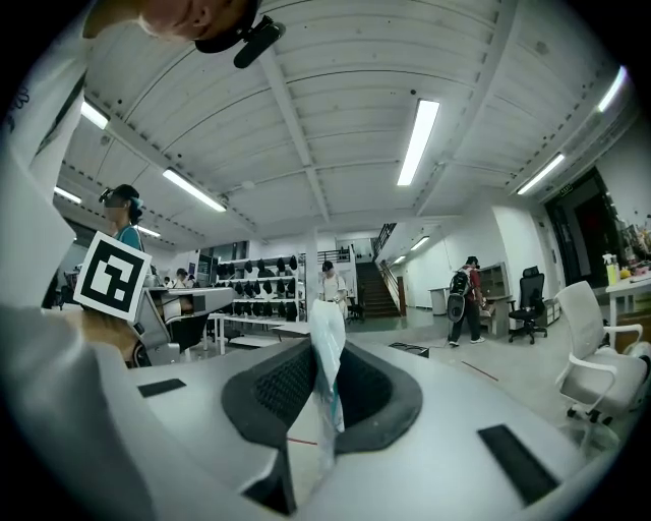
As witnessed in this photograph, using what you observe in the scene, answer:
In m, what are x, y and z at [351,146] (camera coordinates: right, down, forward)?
(0.314, -1.463, 1.684)

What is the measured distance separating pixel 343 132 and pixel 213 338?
462.9 centimetres

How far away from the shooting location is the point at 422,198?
2.603m

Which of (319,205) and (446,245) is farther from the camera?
(446,245)

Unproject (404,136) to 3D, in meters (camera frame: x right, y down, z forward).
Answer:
(0.968, -1.548, 1.493)

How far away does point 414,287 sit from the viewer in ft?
17.382

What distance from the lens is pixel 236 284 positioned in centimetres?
280.4

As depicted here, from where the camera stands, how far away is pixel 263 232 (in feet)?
11.695

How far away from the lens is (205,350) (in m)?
2.168

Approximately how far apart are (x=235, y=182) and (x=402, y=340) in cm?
411.0

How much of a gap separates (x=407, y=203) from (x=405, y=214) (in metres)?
0.252

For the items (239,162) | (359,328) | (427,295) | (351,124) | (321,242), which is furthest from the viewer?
(321,242)

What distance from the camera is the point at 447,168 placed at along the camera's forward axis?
167.0 centimetres

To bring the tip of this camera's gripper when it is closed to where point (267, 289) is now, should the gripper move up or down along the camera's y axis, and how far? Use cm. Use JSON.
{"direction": "down", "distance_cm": 46.9}

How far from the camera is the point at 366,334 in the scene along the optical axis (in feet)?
9.084

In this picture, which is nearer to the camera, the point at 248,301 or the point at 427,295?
the point at 248,301

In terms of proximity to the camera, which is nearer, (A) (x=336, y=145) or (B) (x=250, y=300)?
(A) (x=336, y=145)

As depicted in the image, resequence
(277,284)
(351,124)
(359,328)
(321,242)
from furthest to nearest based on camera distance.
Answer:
(321,242)
(359,328)
(277,284)
(351,124)

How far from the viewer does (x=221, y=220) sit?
3160 mm

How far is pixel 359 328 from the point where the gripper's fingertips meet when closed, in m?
3.513

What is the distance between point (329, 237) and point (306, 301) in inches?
169.06

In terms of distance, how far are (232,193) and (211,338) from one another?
3.252m

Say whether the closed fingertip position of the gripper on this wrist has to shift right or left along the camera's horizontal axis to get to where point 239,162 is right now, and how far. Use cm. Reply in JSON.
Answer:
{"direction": "left", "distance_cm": 119.9}

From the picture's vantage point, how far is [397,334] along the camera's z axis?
268.4cm

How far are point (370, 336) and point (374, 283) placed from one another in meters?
2.580

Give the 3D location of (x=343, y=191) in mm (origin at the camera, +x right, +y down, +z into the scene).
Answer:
(295, -1233, 2607)

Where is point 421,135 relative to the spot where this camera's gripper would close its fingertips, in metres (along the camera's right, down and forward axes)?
(0.923, -1.260, 0.994)
